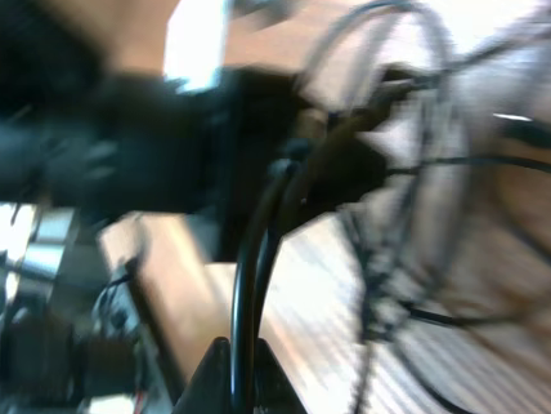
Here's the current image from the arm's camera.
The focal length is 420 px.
Who is nearer to the camera, pixel x=422, y=116 or pixel x=35, y=38?

pixel x=35, y=38

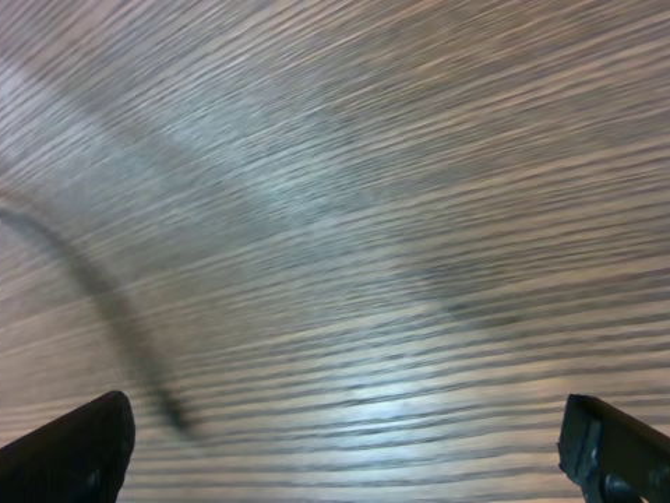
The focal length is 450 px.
Who is nearer to the camera, pixel x=45, y=201 or pixel x=646, y=52?

pixel x=646, y=52

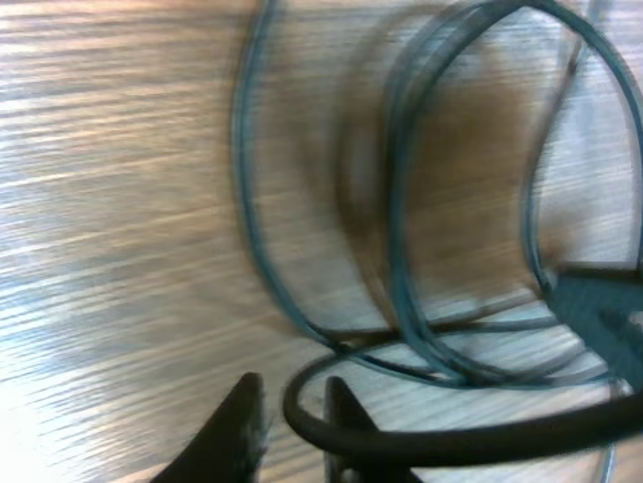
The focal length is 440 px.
Who is nearer to the camera, pixel x=110, y=326 or pixel x=556, y=222?

pixel x=110, y=326

